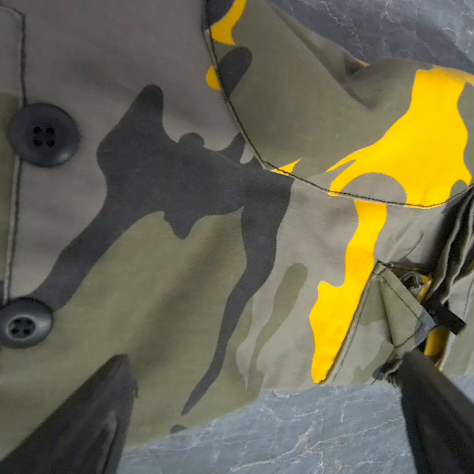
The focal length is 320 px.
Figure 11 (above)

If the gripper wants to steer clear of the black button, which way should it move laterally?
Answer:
Right.
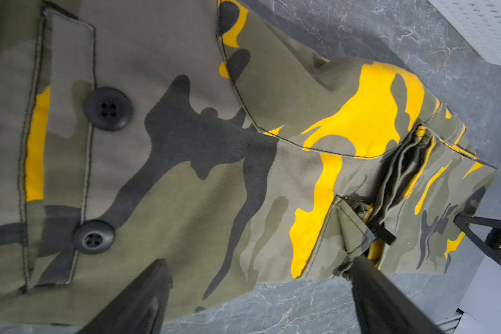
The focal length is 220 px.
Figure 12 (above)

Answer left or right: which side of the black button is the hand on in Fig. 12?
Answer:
Right.
